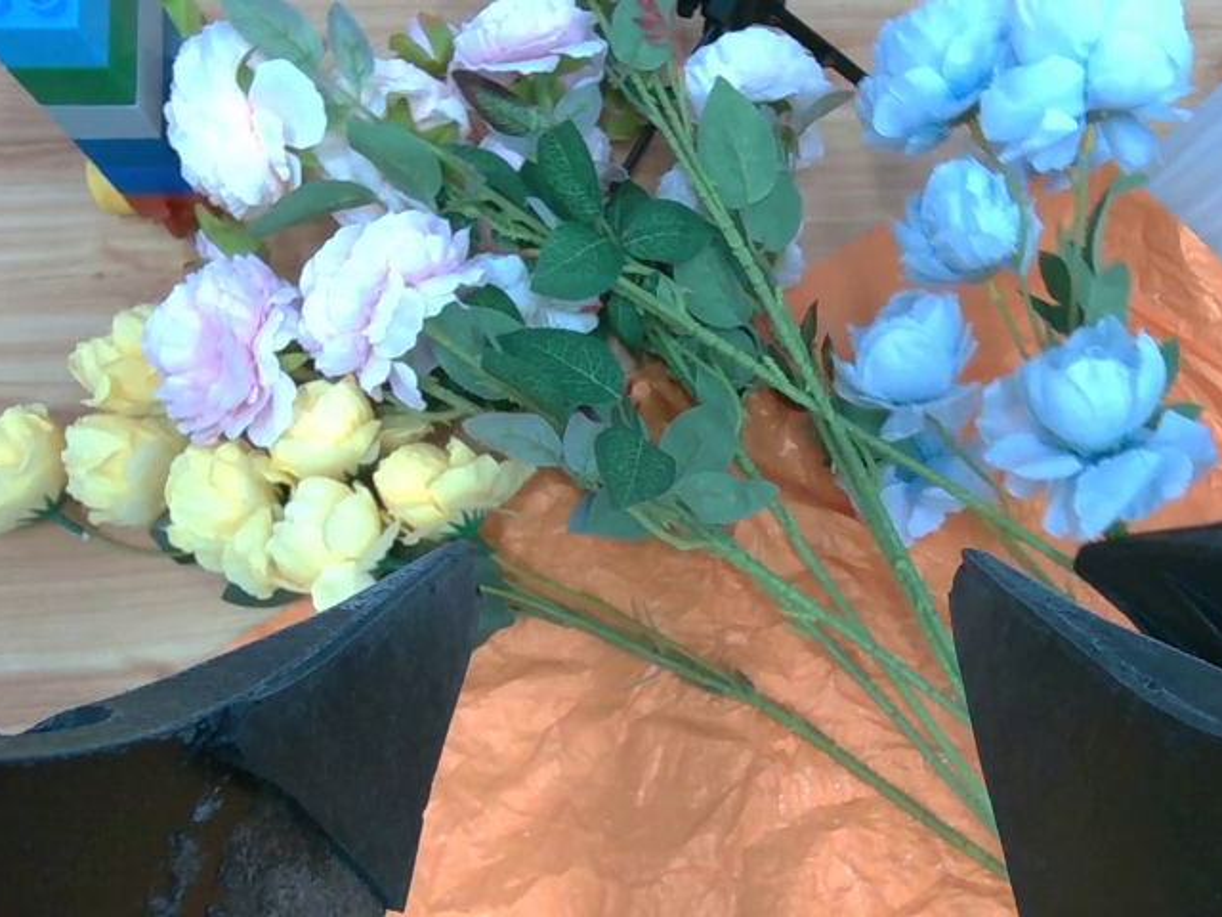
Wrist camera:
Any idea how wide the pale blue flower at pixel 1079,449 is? 5.8 centimetres
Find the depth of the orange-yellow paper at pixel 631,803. 35.1 centimetres
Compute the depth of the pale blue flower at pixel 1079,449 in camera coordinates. 26.5 centimetres
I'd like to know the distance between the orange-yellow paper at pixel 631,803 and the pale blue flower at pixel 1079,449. 23.1 centimetres
